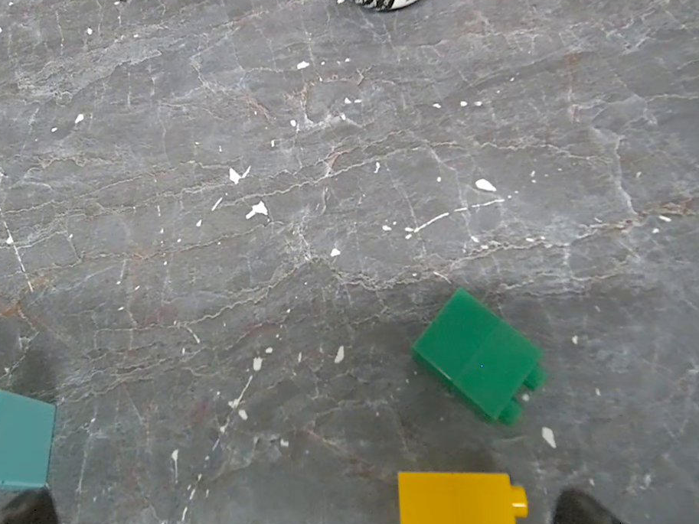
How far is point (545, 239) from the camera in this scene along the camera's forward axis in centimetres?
23.6

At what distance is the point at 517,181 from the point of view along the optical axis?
0.248 m

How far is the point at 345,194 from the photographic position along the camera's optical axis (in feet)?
0.835

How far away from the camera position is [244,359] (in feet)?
0.752

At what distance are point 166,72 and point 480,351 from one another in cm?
23.2

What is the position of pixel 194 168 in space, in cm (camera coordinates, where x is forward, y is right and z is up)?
(26.9, -8.5, 4.7)

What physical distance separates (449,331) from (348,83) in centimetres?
14.2

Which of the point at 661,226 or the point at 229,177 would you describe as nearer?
the point at 661,226

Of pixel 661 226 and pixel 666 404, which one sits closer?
pixel 666 404

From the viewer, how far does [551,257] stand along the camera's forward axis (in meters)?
0.232

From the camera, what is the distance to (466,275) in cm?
23.3

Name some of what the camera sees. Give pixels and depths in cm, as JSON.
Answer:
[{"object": "light blue brick", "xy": [2, 437], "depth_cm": 19.4}, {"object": "dark green brick", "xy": [477, 353], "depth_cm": 20.6}]

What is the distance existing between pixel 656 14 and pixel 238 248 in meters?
0.246

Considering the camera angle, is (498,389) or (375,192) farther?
(375,192)

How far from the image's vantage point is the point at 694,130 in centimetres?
24.8

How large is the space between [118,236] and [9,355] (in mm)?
72

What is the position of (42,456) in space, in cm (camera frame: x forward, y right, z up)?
(21.8, -13.3, -7.7)

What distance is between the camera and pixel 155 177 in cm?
27.0
